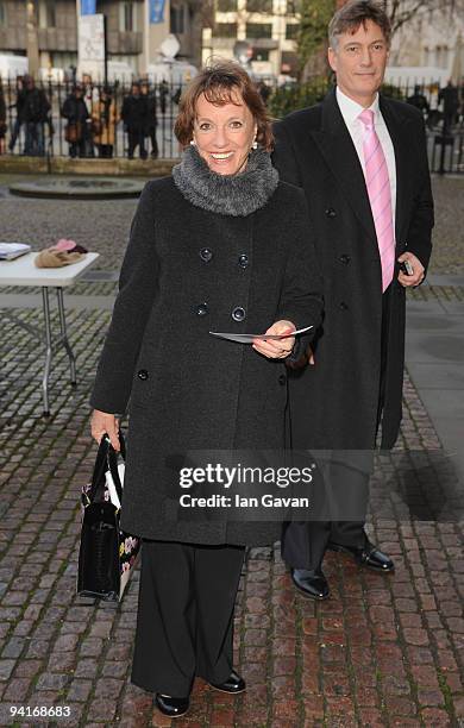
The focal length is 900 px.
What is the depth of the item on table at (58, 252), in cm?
542.4
